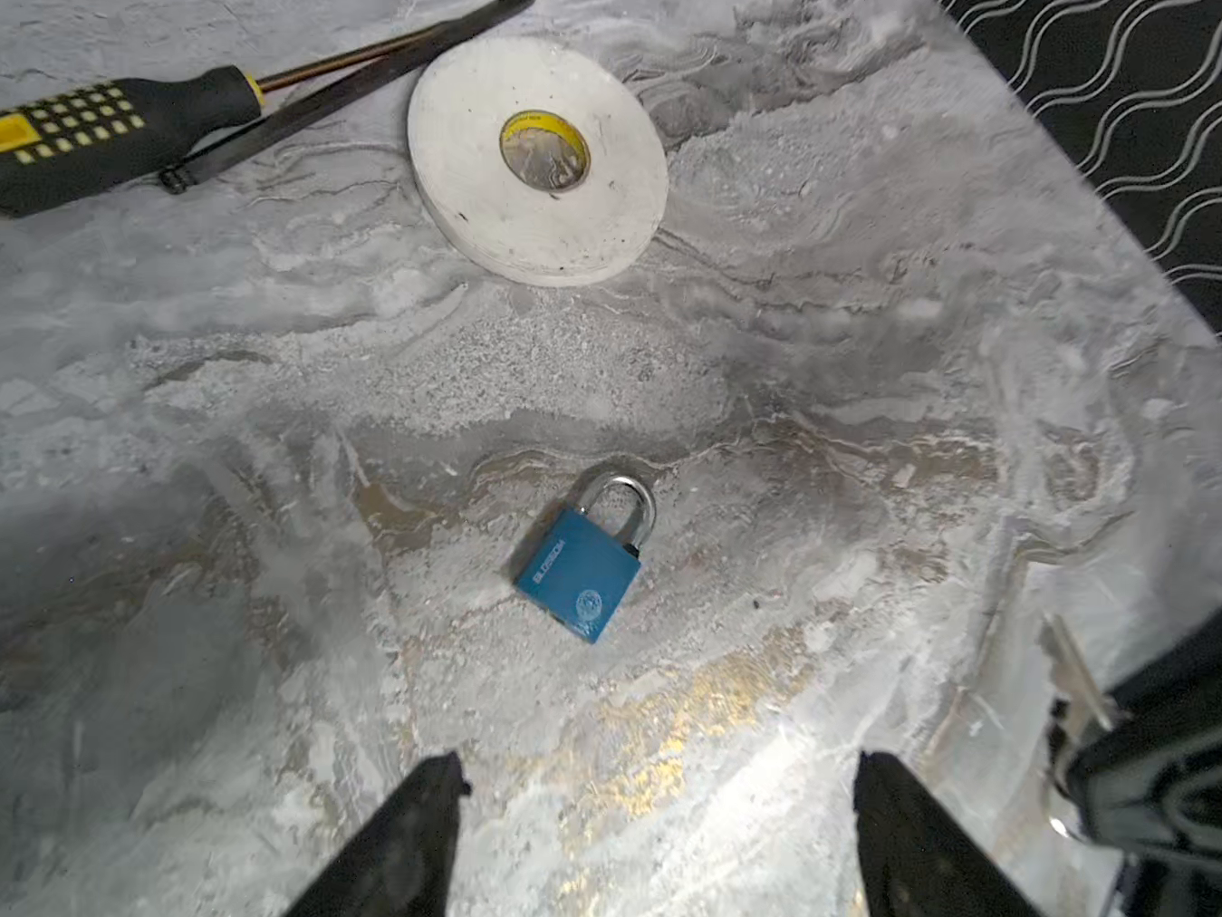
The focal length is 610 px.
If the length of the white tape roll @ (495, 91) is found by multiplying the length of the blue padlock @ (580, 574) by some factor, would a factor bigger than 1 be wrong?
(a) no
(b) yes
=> (a) no
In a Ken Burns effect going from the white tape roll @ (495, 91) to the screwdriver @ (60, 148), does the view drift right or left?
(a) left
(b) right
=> (a) left
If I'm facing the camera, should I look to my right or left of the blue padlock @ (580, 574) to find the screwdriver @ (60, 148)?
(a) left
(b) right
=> (b) right
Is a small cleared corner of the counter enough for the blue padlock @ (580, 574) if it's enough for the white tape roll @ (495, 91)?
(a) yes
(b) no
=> (a) yes
